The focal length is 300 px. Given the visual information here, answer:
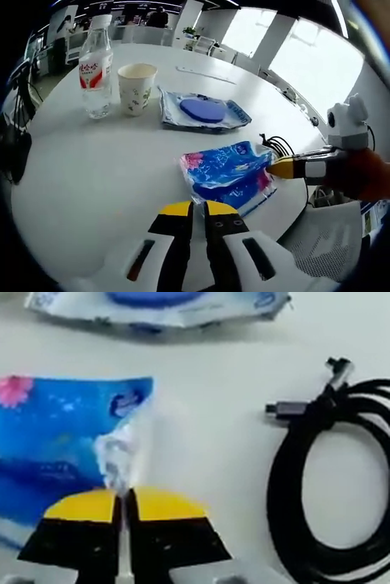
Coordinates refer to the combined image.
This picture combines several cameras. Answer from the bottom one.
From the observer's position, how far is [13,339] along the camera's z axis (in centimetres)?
21.5

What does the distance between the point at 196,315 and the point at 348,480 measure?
0.475 ft

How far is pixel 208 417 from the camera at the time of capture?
0.586ft

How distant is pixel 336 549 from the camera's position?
142 mm

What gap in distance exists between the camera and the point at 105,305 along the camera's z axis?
209 mm

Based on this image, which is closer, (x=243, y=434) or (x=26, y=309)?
(x=243, y=434)

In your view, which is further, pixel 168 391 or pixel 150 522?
pixel 168 391

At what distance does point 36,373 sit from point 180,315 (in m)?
0.118

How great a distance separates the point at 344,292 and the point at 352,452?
0.125 metres

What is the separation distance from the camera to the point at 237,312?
0.183 meters

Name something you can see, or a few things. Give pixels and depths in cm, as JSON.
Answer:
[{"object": "tissue pack", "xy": [40, 447], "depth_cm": 14.4}]

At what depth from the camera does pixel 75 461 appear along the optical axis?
0.135 meters

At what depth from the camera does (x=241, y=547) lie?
0.152m

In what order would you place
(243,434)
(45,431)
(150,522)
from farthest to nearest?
1. (243,434)
2. (45,431)
3. (150,522)

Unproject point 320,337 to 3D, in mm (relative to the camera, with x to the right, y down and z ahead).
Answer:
(89, -61, 188)

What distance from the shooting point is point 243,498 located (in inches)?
6.35

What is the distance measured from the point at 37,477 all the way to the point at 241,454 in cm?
10.9

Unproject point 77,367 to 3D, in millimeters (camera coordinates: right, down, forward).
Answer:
(-84, -49, 199)
